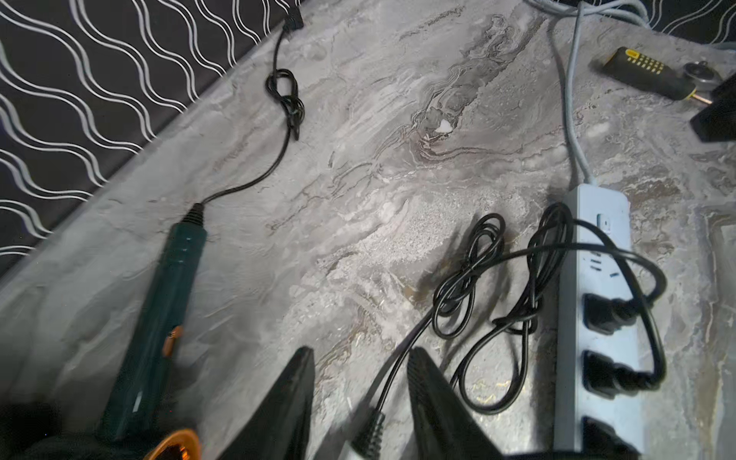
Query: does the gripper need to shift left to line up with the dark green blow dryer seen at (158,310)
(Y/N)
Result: Y
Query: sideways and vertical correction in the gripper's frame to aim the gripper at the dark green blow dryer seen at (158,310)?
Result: To center the dark green blow dryer seen at (158,310) on the tool axis, the gripper moves 7 inches to the left and 3 inches down.
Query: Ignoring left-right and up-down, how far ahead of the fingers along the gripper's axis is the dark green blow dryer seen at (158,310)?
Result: In the gripper's forward direction, the gap from the tips to the dark green blow dryer seen at (158,310) measures 4 inches.
